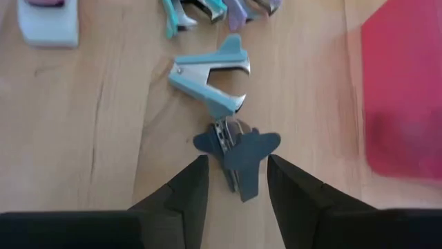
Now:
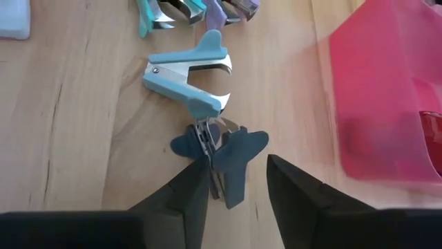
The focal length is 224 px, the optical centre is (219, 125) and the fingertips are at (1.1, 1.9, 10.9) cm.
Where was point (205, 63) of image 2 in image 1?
[225, 66]
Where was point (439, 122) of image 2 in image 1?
out of view
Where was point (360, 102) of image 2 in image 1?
[389, 96]
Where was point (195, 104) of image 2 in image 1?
[212, 104]
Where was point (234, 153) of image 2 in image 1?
[245, 153]
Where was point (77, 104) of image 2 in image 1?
[114, 99]
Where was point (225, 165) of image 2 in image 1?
[236, 164]
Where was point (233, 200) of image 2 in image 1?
[246, 194]
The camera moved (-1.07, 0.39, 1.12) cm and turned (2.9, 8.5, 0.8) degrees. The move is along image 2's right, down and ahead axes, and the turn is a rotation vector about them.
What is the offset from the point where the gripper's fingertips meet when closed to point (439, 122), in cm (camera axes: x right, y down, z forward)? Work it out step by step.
Match in image 1: out of view, so can't triangulate
Depth by eye ~ 18.6 cm
Right of the camera ~ 18.5 cm
Down from the camera ~ -0.3 cm
Offset = (right, down, depth) - fingertips = (18.5, -0.3, 18.6) - (1.1, 1.9, 10.9) = (17.4, -2.2, 7.7) cm
Between the fingers? no
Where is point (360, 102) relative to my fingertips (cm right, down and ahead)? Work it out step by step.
Match in image 1: (389, 96)
Lens distortion: small
With the camera's turn undone = (389, 96) rotated by (-2.9, -8.5, -0.8) degrees = (341, 108)
Disparity in x = 341 - 360 = -19 px
Pixels from centre = 341 - 219 = 122 px
Depth = (focal length * move right - pixels from centre * move ahead) / disparity = (224 * (-1.07) - 122 * 1.12) / (-19) = (-239.68 - 136.64) / (-19) = -376.32 / (-19) = 19.8 cm
Right of the camera ~ 12.6 cm
Down from the camera ~ -2.1 cm
Offset = (right, down, depth) - fingertips = (12.6, -2.1, 19.8) - (1.1, 1.9, 10.9) = (11.5, -4.0, 8.9) cm
Between the fingers? no
